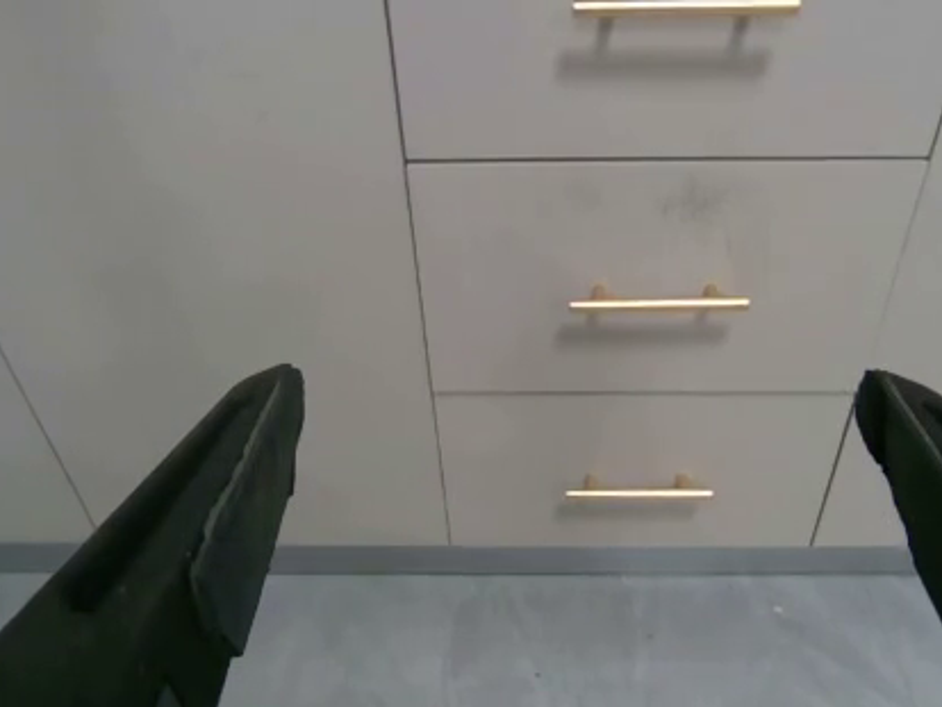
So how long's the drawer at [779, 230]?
Roughly 39.6 centimetres

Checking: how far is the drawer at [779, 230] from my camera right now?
Roughly 59.8 centimetres

